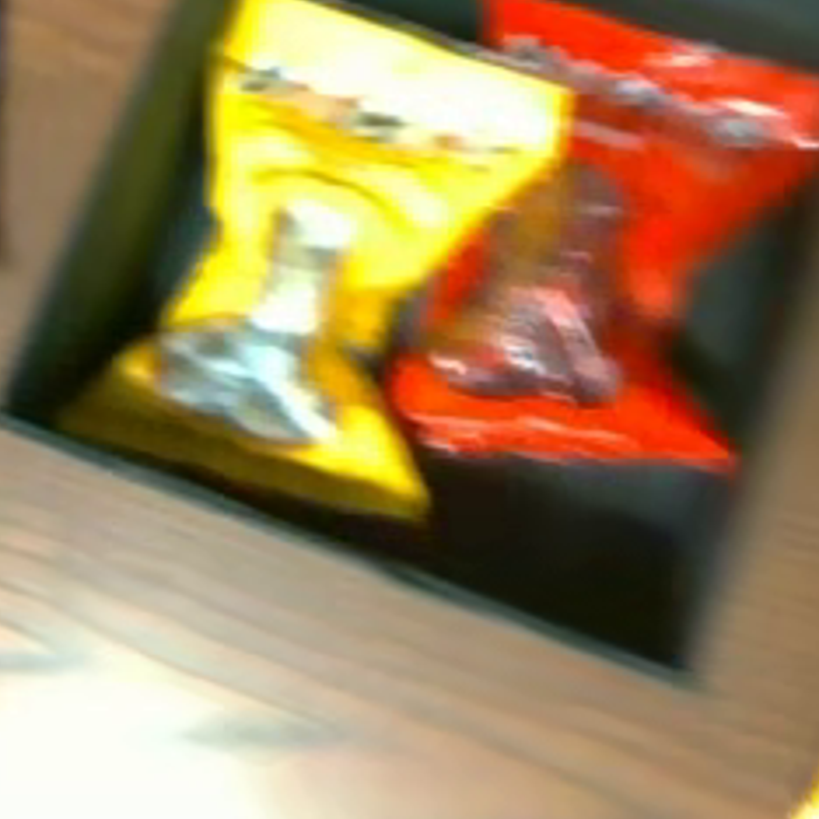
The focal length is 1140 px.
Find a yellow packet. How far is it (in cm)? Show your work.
Position in the image: (383, 134)
Endpoints: (238, 481), (408, 32)
Span in the image = √((408 − 238)² + (481 − 32)²) = 480 px
True span ≈ 14.2 cm
Depth = focal length × true span / span in the image = 1140 × 14.2 / 480 = 33.7 cm
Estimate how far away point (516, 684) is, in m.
0.356
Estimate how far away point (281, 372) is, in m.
0.325
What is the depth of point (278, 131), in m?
0.338
